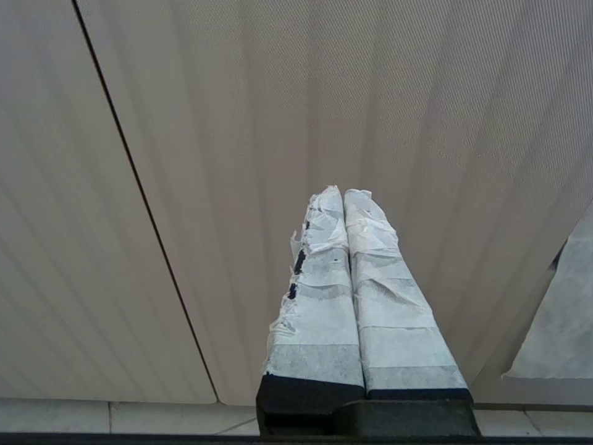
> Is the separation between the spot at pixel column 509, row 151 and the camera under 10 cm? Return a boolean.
False
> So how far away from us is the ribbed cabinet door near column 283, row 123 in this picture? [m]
The camera is 0.309 m from the ribbed cabinet door near column 283, row 123.
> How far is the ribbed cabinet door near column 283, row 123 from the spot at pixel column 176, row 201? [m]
~0.128 m
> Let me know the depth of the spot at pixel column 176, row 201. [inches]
It's 14.4 in away.
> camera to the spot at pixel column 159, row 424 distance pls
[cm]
Depth: 73.9 cm.
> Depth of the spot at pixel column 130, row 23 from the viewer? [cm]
Around 26.6 cm.
